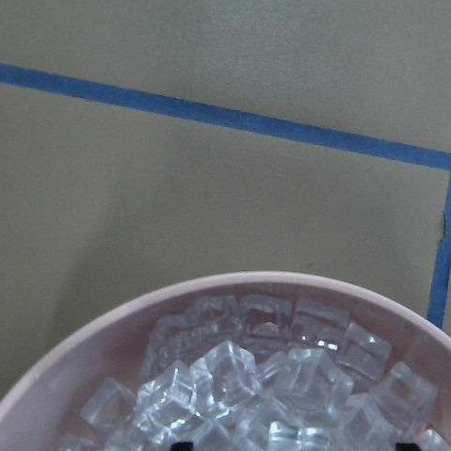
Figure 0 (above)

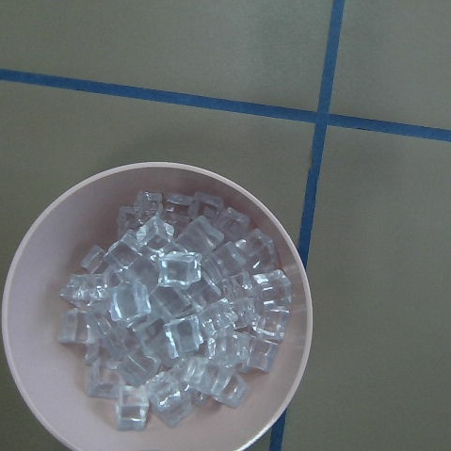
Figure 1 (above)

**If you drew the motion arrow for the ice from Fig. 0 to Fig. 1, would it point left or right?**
Left.

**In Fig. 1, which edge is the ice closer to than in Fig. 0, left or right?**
Left.

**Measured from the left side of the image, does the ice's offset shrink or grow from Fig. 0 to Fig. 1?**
Shrink.

